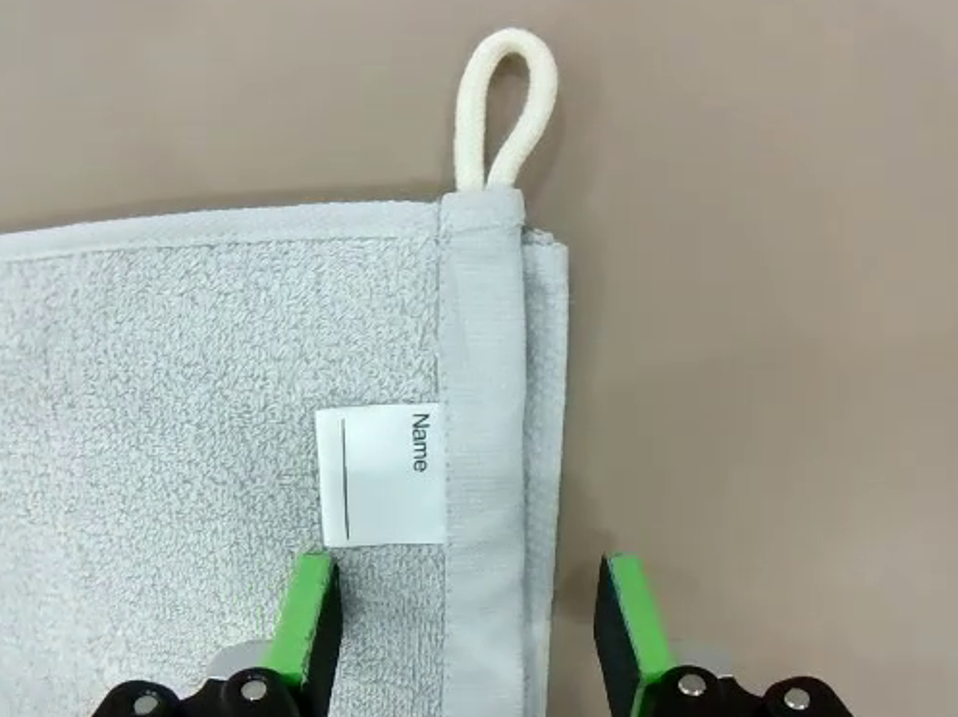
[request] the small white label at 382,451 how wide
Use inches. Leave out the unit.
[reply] 1.1
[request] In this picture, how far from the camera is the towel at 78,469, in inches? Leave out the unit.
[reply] 6.2
